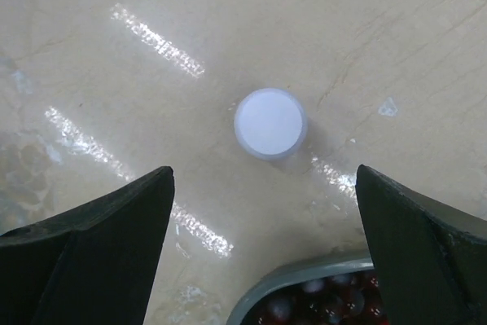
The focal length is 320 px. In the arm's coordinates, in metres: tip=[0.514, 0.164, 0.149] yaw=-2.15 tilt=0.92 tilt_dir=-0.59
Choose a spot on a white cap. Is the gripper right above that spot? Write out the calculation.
White cap: pixel (270, 125)
Going straight down, the gripper lands at: (264, 160)
Error right in the picture ≈ 0.005 m
Error up in the picture ≈ 0.026 m
Picture right, in the arm's axes = (cos(yaw), sin(yaw)) = (cos(-2.15), sin(-2.15)) = (-0.547, -0.837)
Picture up, in the arm's axes = (-sin(yaw), cos(yaw)) = (0.837, -0.547)
Move = error right × picture right + error up × picture up = 0.005 × (-0.547, -0.837) + 0.026 × (0.837, -0.547) = (0.019, -0.018) m
New position = tip + move = (0.514, 0.164) + (0.019, -0.018) = (0.533, 0.146) m
Length of the move = √(0.019² + (-0.018)²) = 0.026 m
Lined up (within 0.02 m)? 0.026 ≥ 0.02, so no
